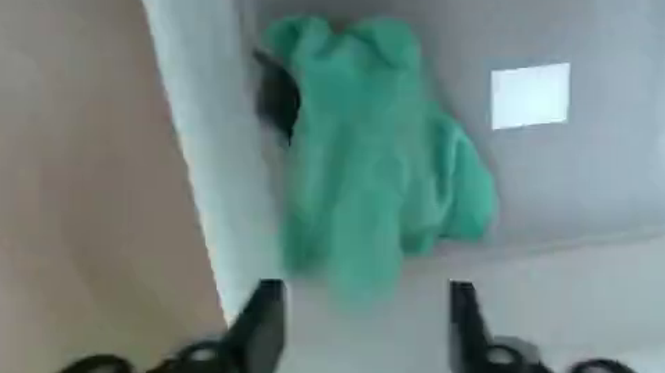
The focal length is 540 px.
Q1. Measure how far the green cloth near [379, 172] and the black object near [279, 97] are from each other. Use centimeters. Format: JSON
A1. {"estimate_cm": 7.4}

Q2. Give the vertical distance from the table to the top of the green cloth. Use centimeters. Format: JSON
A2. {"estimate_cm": 6.2}

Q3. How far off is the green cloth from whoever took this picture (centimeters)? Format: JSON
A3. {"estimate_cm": 25.6}

